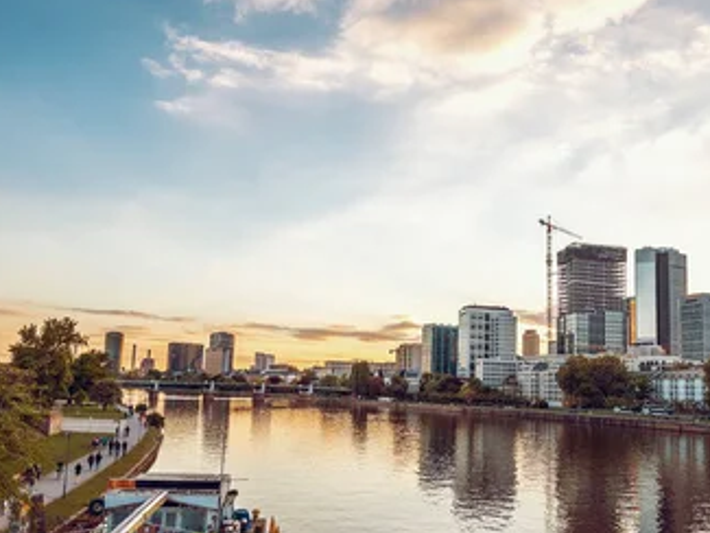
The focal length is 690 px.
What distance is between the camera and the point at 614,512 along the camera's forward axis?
5613 centimetres

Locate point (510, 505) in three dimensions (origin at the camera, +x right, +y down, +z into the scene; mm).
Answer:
(14055, 21701, 59747)

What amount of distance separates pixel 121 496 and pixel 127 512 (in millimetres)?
1543

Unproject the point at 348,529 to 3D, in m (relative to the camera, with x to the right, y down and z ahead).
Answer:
(-0.42, 19.52, 49.49)

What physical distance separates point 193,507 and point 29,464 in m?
8.56

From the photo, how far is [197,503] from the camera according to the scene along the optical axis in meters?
37.1

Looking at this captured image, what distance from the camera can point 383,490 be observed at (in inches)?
2680

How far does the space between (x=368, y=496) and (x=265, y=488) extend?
36.7ft

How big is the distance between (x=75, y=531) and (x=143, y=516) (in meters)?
10.9

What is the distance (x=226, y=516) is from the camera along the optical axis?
143ft

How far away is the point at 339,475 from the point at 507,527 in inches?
1220

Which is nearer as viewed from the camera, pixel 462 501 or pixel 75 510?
pixel 75 510

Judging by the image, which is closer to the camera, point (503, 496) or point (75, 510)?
point (75, 510)

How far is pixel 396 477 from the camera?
7730 centimetres

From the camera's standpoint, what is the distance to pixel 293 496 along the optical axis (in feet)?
208

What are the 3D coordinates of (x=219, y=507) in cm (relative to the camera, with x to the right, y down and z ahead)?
(-739, 1341, 3760)

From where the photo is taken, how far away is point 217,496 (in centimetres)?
3773

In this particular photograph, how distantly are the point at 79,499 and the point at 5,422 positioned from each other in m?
20.1

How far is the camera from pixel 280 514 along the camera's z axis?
5478cm

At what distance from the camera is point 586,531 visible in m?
48.8

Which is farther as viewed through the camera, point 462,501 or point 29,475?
point 462,501
